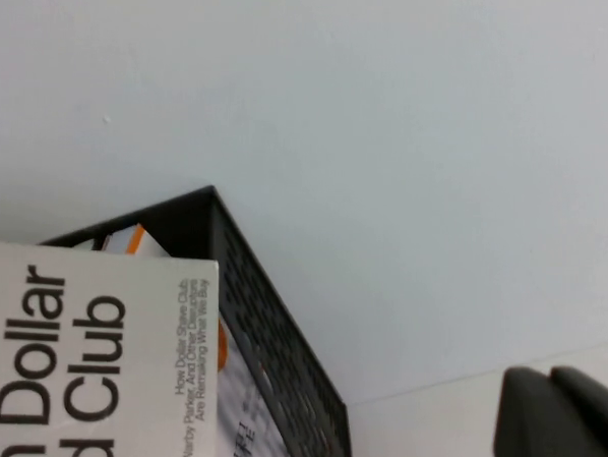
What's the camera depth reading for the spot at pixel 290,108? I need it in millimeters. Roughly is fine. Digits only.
337
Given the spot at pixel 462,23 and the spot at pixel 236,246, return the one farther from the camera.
spot at pixel 236,246
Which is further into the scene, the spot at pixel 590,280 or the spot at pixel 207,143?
spot at pixel 590,280
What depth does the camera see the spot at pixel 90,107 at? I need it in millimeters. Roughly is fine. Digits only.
330
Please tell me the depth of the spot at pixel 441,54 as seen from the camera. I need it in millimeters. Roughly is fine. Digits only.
319
